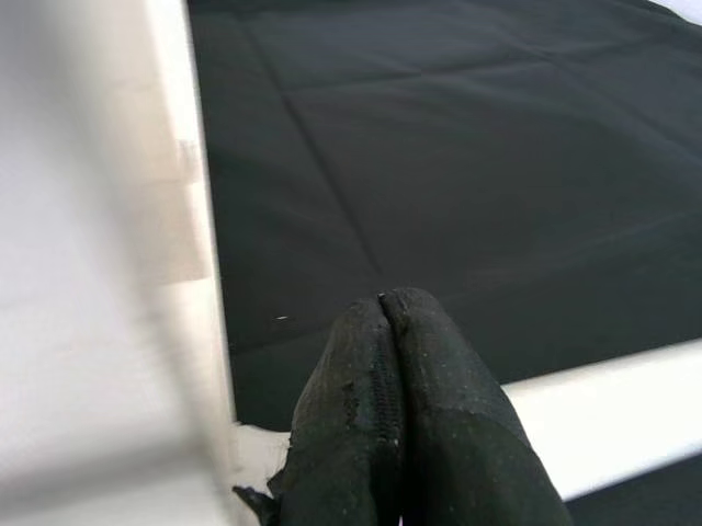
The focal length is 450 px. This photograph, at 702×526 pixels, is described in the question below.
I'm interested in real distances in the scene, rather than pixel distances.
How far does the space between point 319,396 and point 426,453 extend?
1.7 cm

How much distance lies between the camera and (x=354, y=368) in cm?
6.7

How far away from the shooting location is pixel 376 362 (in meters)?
0.07

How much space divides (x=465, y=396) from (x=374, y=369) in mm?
14

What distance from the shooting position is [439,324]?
7.8 centimetres

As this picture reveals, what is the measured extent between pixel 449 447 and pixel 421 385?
0.01 metres

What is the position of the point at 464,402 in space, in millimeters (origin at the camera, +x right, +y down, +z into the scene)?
(15, 20, 63)

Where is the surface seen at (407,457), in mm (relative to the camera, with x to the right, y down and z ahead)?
(7, 28, 63)

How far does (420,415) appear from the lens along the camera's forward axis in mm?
64

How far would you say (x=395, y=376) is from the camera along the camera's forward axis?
0.07 meters

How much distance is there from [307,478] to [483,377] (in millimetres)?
30

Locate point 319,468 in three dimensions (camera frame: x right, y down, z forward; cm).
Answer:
(-0.5, 2.7, 5.7)

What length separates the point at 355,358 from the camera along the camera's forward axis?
0.07 m

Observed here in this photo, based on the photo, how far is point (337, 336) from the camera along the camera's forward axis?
0.255ft

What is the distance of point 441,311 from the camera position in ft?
0.28

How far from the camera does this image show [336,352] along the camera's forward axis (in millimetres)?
73
